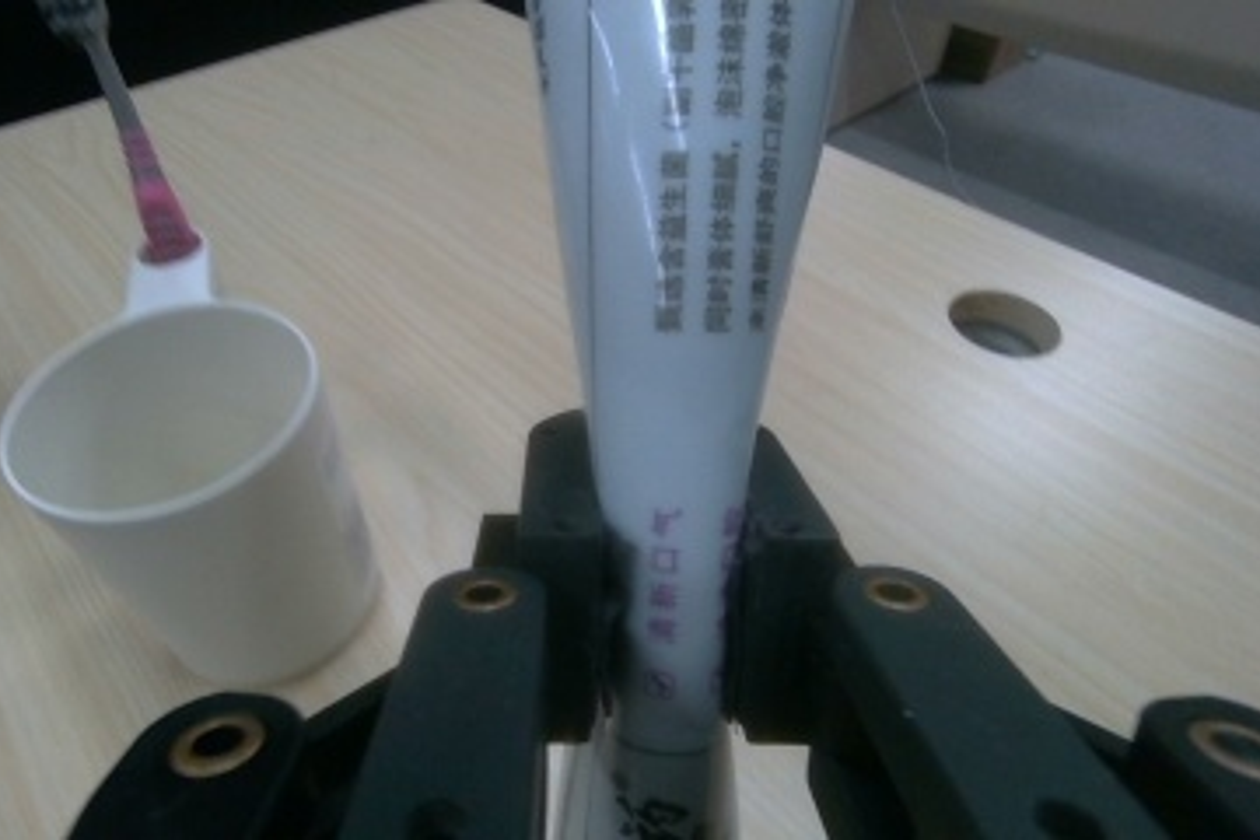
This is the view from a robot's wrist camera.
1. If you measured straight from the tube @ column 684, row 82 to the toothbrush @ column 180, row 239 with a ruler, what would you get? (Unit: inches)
Roughly 8.8 inches.
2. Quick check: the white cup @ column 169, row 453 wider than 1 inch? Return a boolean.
True
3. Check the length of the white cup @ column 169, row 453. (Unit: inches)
Roughly 4.5 inches.
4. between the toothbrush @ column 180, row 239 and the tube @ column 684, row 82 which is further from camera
The toothbrush.
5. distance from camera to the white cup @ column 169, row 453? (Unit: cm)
Roughly 23.8 centimeters.
